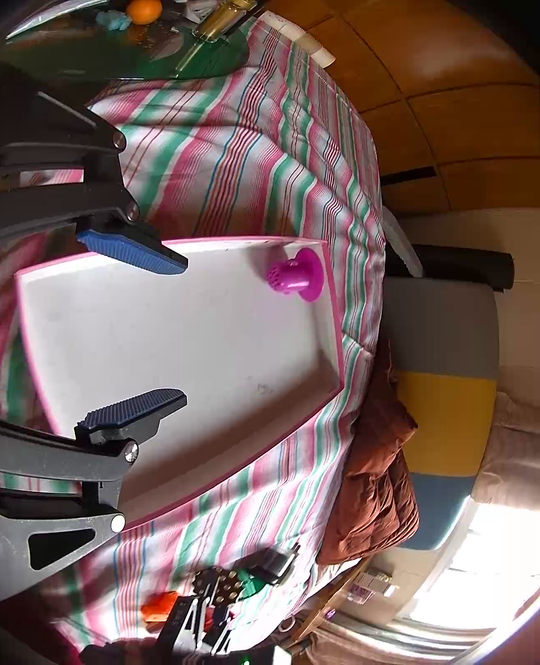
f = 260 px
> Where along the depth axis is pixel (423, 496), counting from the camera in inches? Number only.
25.1
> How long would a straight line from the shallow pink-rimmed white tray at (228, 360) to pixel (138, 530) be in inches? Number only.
7.2
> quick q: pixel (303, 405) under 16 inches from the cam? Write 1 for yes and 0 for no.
1
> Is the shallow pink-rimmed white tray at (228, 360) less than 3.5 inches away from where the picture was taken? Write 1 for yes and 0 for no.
0
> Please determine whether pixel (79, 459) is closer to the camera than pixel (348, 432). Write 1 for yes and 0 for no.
1
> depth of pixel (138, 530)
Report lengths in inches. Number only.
6.2
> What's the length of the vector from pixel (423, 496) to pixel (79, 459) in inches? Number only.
42.8
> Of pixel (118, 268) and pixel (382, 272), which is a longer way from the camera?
pixel (382, 272)
